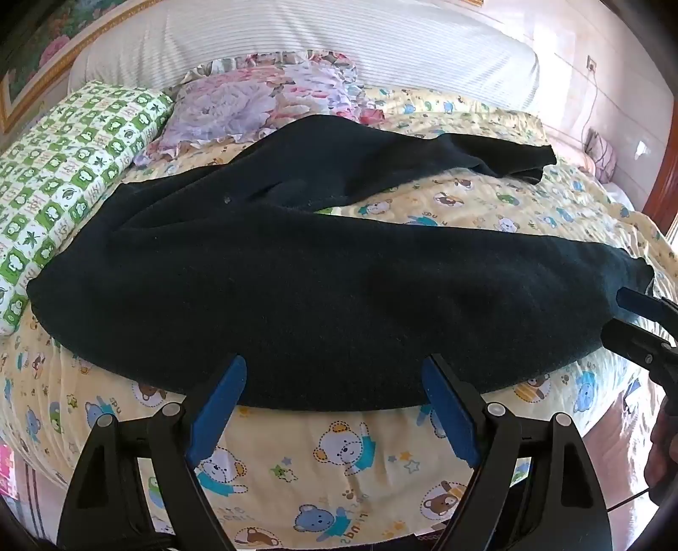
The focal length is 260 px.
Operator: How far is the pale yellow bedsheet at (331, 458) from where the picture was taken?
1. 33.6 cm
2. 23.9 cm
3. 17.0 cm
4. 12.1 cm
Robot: 4
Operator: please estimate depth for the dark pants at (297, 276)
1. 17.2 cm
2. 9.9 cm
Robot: 1
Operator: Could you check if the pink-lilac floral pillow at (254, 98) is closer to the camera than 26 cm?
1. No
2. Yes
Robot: 1
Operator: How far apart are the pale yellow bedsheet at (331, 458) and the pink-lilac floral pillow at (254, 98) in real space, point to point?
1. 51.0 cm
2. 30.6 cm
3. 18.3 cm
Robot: 1
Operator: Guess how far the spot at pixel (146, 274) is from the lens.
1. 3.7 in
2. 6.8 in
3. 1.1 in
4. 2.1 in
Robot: 2
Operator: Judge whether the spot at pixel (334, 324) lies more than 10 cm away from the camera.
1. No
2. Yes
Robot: 2
